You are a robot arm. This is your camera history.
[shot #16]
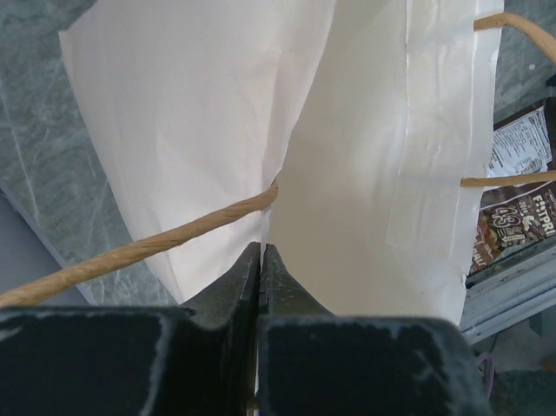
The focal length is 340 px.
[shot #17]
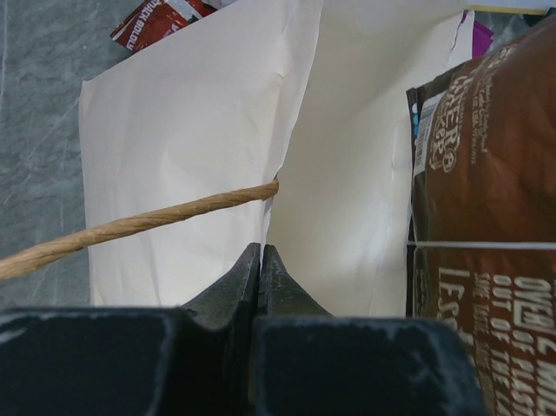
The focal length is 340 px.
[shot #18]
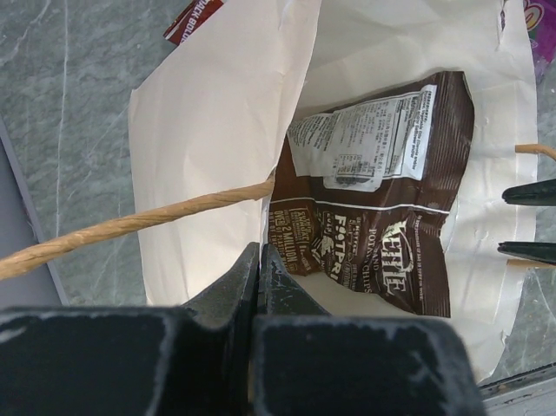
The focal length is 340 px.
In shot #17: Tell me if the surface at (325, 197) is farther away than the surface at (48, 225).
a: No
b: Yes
a: No

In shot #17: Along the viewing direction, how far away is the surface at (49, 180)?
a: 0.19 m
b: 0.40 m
b: 0.40 m

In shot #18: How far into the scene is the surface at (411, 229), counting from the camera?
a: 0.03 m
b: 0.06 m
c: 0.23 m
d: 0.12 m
c: 0.23 m

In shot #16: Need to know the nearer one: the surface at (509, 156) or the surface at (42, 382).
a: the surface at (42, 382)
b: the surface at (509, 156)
a: the surface at (42, 382)

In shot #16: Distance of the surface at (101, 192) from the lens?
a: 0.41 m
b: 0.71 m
a: 0.41 m

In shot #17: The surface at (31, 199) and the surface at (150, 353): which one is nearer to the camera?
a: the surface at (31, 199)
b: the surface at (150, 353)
b: the surface at (150, 353)

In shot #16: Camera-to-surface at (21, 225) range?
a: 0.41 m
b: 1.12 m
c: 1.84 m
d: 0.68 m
a: 0.41 m

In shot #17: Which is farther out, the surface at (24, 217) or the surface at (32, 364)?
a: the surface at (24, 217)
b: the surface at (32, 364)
a: the surface at (24, 217)

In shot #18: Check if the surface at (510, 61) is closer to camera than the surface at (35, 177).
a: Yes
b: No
a: Yes

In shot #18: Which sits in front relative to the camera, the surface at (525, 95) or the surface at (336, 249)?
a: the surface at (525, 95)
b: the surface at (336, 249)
a: the surface at (525, 95)

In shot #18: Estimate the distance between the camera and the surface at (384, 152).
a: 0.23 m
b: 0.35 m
a: 0.23 m

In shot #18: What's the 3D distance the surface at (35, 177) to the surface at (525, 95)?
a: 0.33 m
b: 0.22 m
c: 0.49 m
c: 0.49 m

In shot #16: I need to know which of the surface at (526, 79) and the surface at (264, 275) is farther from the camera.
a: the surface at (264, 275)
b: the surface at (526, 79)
b: the surface at (526, 79)

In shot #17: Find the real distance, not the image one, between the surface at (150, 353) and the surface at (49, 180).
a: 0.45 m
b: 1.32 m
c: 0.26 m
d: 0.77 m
a: 0.45 m

